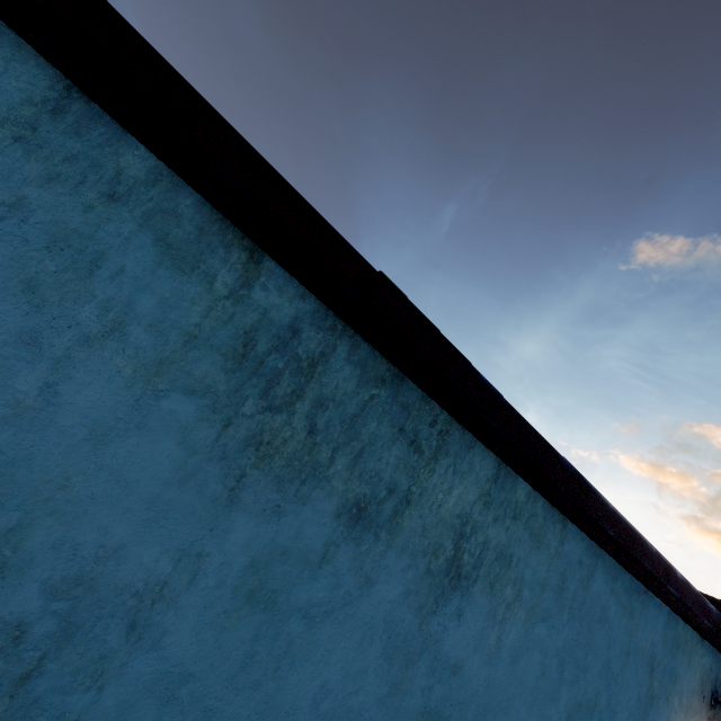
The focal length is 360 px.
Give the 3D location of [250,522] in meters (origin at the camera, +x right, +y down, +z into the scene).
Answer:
(-0.44, 0.64, 1.43)

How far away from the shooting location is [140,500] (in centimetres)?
125

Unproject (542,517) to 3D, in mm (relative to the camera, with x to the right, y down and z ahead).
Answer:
(1149, 993, 2277)

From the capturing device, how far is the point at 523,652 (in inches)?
84.8

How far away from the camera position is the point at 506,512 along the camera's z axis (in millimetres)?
2123

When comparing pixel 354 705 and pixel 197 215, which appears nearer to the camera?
pixel 197 215

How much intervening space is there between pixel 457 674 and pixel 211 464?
1.75 metres

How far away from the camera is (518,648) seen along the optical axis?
2137mm

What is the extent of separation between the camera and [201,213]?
1.38m

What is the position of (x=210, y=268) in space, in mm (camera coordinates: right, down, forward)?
(-578, -353, 1386)

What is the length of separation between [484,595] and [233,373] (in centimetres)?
184

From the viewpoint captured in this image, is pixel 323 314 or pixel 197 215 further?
pixel 323 314

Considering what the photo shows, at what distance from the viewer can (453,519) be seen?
6.32 feet

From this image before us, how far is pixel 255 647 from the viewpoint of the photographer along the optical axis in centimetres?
142

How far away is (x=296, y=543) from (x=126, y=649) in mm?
637

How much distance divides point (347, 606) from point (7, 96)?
7.36ft

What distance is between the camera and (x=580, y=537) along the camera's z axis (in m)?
2.46

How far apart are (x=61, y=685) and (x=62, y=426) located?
81 centimetres

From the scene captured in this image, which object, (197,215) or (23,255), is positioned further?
(197,215)

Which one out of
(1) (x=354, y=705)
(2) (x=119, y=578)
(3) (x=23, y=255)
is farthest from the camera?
(1) (x=354, y=705)

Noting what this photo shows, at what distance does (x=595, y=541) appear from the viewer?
2.50 m

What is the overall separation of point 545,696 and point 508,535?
110 cm

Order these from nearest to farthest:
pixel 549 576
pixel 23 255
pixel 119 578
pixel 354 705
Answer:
pixel 23 255, pixel 119 578, pixel 354 705, pixel 549 576
